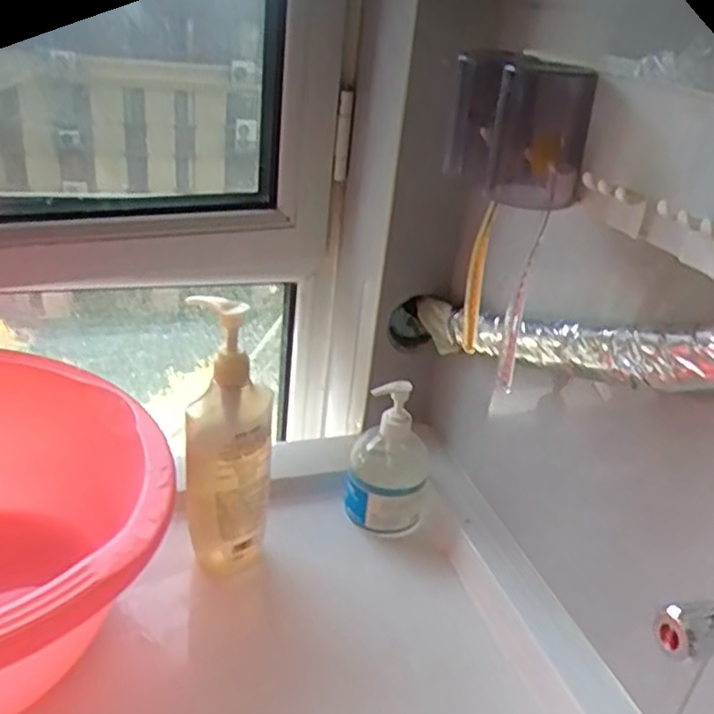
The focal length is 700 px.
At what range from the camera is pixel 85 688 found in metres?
0.602

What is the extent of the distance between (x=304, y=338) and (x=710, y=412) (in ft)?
1.664

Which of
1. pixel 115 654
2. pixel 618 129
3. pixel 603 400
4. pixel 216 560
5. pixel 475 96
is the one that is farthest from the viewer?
pixel 603 400

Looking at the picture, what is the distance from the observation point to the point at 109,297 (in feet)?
2.786

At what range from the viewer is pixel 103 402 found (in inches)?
25.52

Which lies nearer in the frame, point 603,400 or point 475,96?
point 475,96

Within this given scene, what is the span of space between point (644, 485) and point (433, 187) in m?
0.389

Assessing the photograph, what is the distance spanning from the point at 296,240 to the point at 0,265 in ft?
1.089

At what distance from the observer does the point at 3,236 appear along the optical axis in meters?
0.687

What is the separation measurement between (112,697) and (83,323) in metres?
0.452

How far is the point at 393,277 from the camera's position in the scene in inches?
30.14

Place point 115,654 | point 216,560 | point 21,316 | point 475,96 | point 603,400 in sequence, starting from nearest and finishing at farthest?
point 475,96
point 115,654
point 216,560
point 603,400
point 21,316

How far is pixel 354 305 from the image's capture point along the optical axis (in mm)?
944

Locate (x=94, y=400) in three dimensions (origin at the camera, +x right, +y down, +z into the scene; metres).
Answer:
(-0.245, 0.041, 0.652)

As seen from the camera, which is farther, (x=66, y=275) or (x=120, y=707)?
(x=66, y=275)

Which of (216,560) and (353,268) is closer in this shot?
(216,560)

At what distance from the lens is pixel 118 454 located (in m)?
0.661

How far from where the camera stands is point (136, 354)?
37.85 inches

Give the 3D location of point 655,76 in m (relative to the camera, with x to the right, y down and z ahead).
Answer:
(0.169, -0.159, 0.394)

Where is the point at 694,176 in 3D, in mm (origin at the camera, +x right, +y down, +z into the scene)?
(178, -96, 369)

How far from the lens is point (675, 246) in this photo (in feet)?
1.255

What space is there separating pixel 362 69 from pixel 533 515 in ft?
1.749
